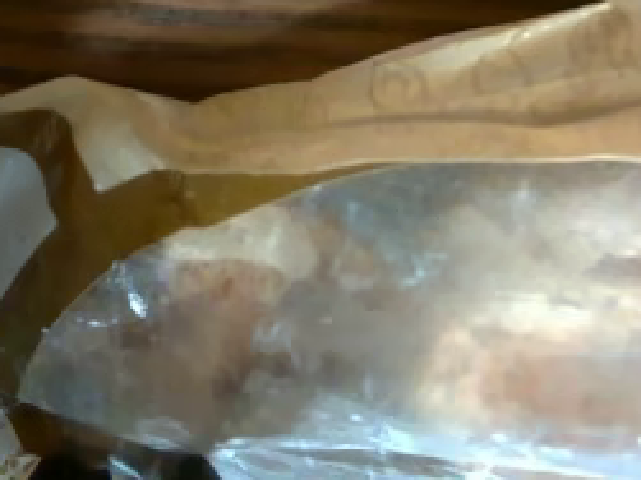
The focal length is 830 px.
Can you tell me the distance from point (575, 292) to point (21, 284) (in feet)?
0.193

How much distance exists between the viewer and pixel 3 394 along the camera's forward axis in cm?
8.3

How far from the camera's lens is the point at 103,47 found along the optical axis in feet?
0.264

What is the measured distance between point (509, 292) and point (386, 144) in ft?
0.075

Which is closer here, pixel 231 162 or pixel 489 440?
pixel 231 162

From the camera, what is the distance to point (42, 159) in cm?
7.7

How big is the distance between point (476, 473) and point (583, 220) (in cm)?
3.3

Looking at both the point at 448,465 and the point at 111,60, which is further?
the point at 448,465

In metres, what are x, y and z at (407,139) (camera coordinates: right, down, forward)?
(0.008, -0.010, 0.084)

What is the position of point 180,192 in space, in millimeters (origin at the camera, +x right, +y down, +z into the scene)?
(-13, -4, 78)

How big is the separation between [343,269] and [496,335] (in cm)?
2.0

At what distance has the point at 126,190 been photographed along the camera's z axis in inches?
3.06

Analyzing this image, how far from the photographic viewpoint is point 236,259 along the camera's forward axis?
0.083 meters

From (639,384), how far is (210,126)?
5.8 cm

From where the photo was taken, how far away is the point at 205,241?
8.0 cm

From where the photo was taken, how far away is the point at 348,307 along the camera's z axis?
90mm

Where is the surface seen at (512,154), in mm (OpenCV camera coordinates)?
(18, -8, 86)

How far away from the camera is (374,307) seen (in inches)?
3.59

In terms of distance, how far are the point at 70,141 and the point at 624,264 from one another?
0.060 m

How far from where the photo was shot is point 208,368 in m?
0.087
